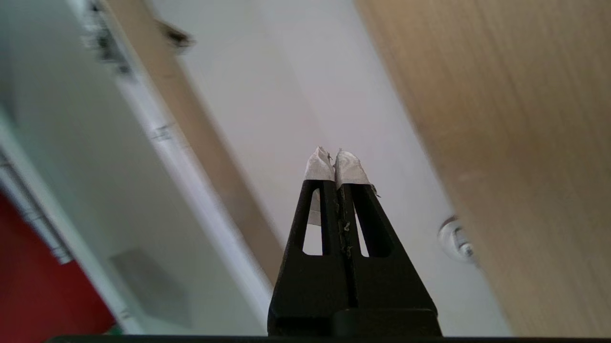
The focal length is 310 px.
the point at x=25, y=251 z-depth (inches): 25
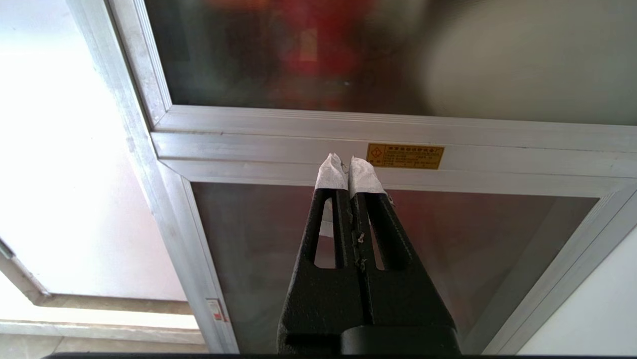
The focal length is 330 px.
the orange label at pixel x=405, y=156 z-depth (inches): 16
